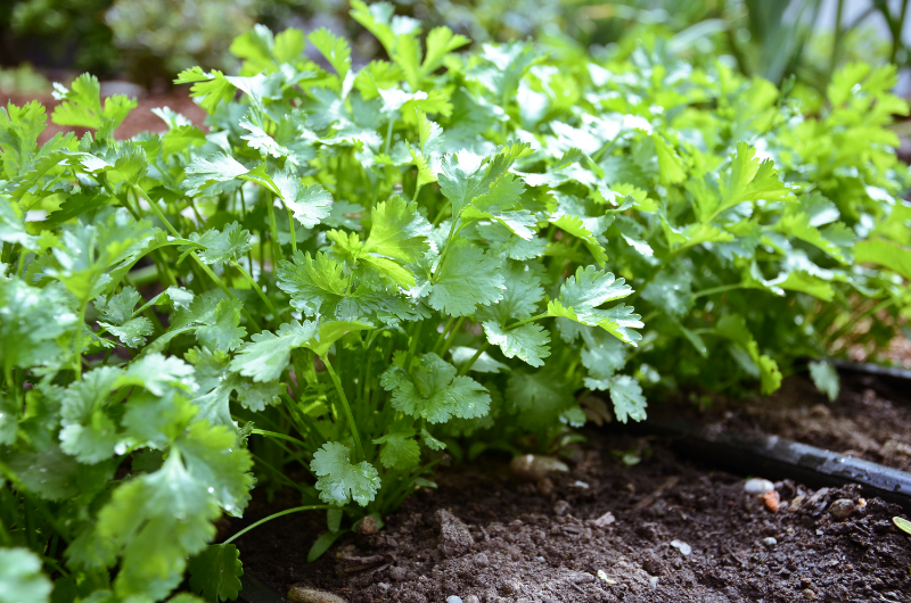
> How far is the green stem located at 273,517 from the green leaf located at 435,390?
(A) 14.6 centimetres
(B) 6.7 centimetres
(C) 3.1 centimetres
B
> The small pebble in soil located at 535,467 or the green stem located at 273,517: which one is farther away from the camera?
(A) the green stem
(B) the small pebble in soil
B
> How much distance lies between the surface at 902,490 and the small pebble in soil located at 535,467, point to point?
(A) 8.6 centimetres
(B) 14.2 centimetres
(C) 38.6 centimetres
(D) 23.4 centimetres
B
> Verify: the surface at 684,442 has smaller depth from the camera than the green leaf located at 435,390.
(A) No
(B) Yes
A
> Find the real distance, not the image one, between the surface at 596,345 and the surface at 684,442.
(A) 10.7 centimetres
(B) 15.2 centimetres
A
